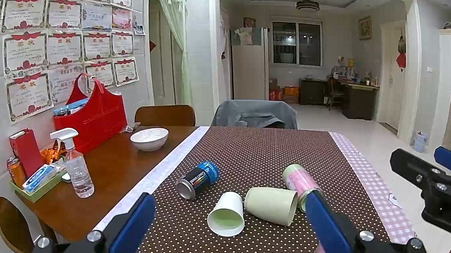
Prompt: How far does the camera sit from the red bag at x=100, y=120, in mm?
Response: 873 millimeters

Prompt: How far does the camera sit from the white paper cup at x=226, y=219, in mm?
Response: 395 millimeters

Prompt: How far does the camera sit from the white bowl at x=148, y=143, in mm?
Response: 758 millimeters

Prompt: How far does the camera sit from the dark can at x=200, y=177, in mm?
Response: 507 millimeters

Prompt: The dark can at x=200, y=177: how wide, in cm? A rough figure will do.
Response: 6 centimeters

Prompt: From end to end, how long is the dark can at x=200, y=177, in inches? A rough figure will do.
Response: 5 inches

